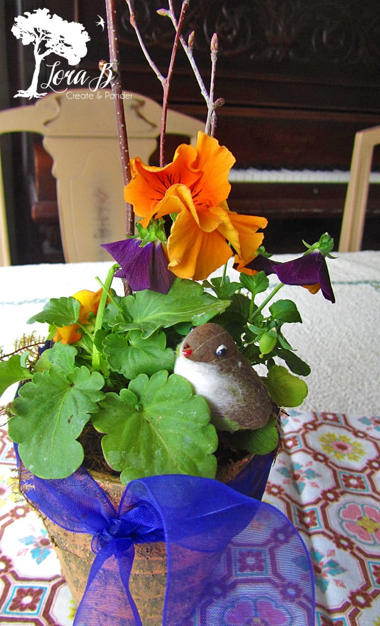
Q: Estimate the camera's range to the bare twig near [212, 84]. (Unit: inches)
A: About 14.7 inches
Q: What's the depth to the felted bird figurine near [225, 379]? (Unit: inches)
A: About 13.0 inches
Q: Along the viewing direction, how far away is the plant stem near [100, 317]? (Unit: inches)
A: About 14.7 inches
